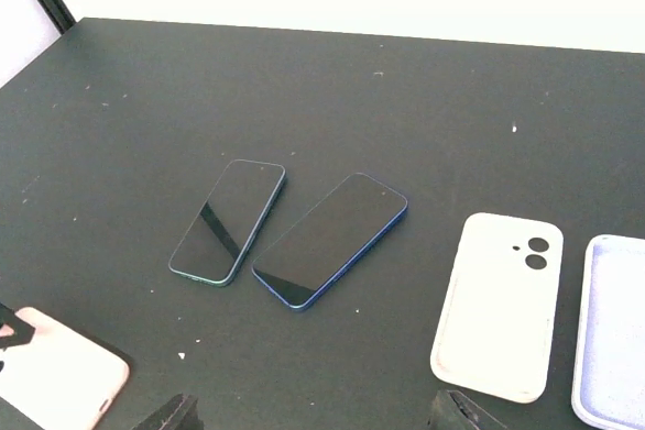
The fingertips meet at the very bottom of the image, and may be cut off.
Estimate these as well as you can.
What is the depth value of the lavender case at (615,396)?
1: 8.6 centimetres
2: 12.7 centimetres
3: 27.7 centimetres
4: 18.8 centimetres
3
How far do the fingertips need to slide left or right to match up with the lavender case at (615,396)?
1: right 19.7 centimetres
2: left 19.7 centimetres
1
Is the beige case at (63,379) further left than the gripper is?
1: Yes
2: No
1
Do you know how far the fingertips are from the blue-edged phone at (307,258)?
1: 46.6 centimetres
2: 74.7 centimetres
3: 29.1 centimetres
3
Robot, how far forward along the gripper's pointing direction is the beige case at (63,379) from your fingertips?
1: 29.7 centimetres
2: 42.1 centimetres
3: 21.0 centimetres
3
